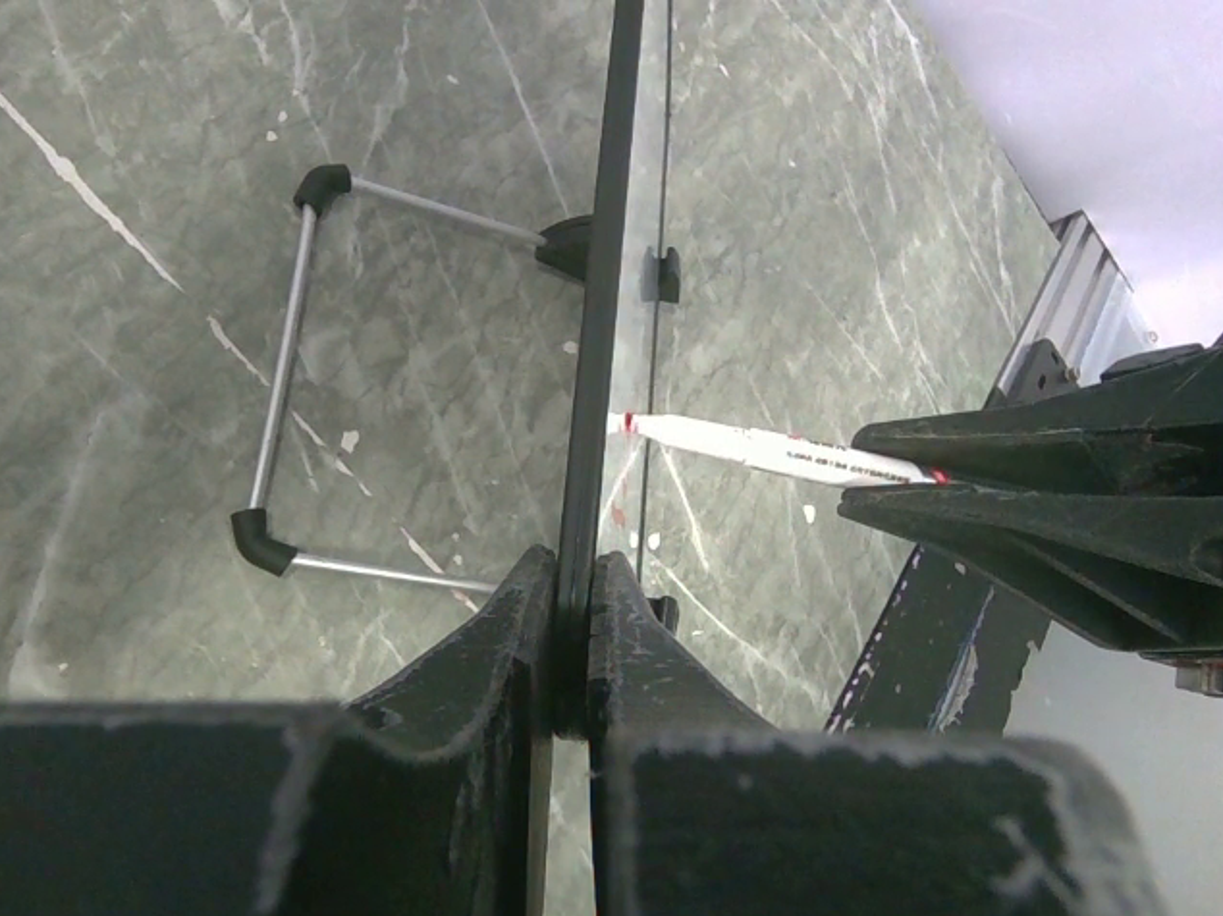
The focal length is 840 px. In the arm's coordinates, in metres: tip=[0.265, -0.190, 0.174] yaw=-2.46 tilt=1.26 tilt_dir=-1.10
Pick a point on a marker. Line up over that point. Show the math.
Marker: at (840, 467)
Going straight down, the gripper lands at: (316, 641)
Gap right in the picture ≈ 0.074 m
Gap up in the picture ≈ 0.033 m
Picture right, in the arm's axes = (cos(yaw), sin(yaw)) = (cos(-2.46), sin(-2.46)) = (-0.777, -0.630)
Picture up, in the arm's axes = (-sin(yaw), cos(yaw)) = (0.630, -0.777)
Move = gap right · picture right + gap up · picture up = 0.074 · (-0.777, -0.630) + 0.033 · (0.630, -0.777) = (-0.037, -0.072) m
New position = tip + move = (0.265, -0.190) + (-0.037, -0.072) = (0.228, -0.262) m
Distance to move = √((-0.037)² + (-0.072)²) = 0.081 m
Lined up before moving (within 0.02 m)? 0.081 ≥ 0.02, so no
